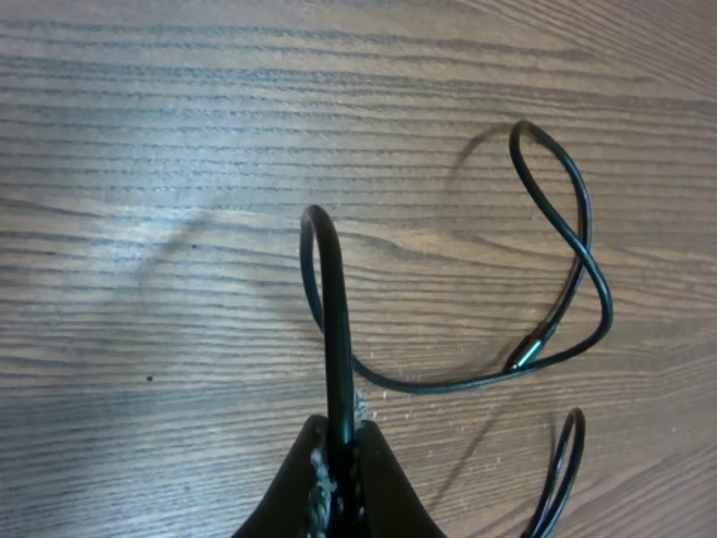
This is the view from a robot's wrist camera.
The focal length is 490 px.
Does the spot at (411, 260) fall at a range of less than 20cm from the camera? Write 1 for yes and 0 for no.
Answer: 0
Does the spot at (538, 73) fall at a range of less than 60cm from the camera? Write 1 for yes and 0 for no.
Answer: 1
Does the spot at (587, 178) fall at a range of less than 50cm from the camera? Write 1 for yes and 0 for no.
Answer: 1
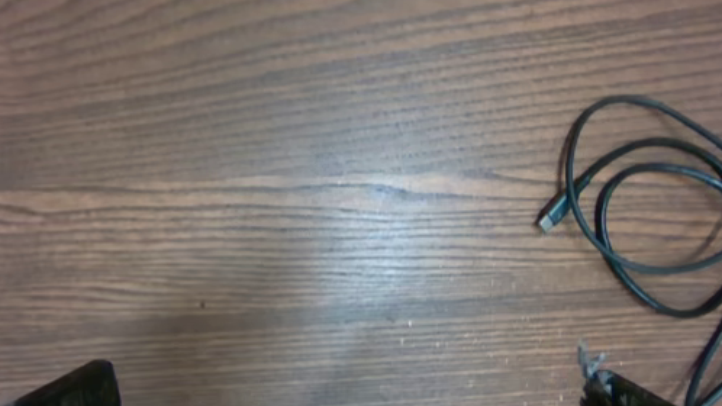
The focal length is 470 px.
Does the spot at (693, 284) fall at a range of less than 55cm from the camera? Write 1 for yes and 0 for no.
Answer: 1
Does the spot at (366, 84) fall at a range of less than 10cm from the camera? Write 1 for yes and 0 for no.
Answer: 0
Does the spot at (480, 251) fall at a range of less than 15cm from the camera? Write 1 for yes and 0 for no.
Answer: 0
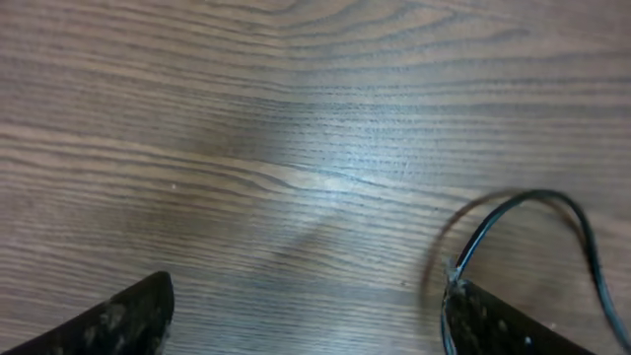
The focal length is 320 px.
Does the spot at (366, 270) fall at a range of less than 10cm from the camera? Write 1 for yes and 0 for no.
Answer: 0
Does the spot at (200, 274) fall at a range of less than 8cm from the camera? Write 1 for yes and 0 for no.
Answer: 0
Does the spot at (165, 181) fall at a range of less than 40cm from the camera? Write 1 for yes and 0 for no.
Answer: 1
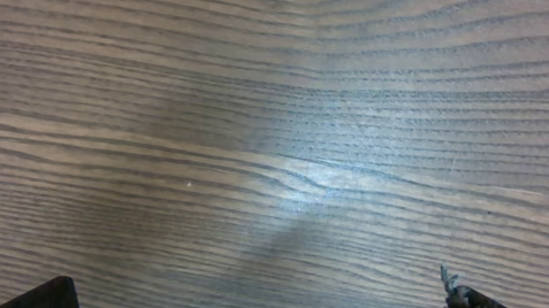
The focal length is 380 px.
Does the spot at (213, 90) fall at a range of less than 13cm from the camera? Write 1 for yes and 0 for no.
Answer: 0
Does the spot at (98, 70) fall at a range of less than 10cm from the camera? Write 1 for yes and 0 for no.
Answer: 0
Does the spot at (361, 267) fall at a range of less than 9.9cm from the camera? Write 1 for yes and 0 for no.
Answer: 0
